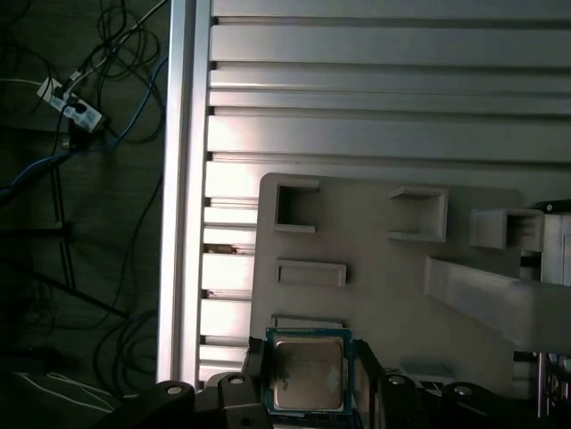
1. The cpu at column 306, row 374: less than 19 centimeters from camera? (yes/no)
yes
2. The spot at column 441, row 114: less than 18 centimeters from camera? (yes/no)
no
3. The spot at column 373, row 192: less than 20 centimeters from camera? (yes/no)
no
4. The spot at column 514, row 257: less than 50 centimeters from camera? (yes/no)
yes
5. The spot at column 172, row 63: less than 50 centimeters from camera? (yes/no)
yes
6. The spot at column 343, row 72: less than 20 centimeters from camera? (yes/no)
no
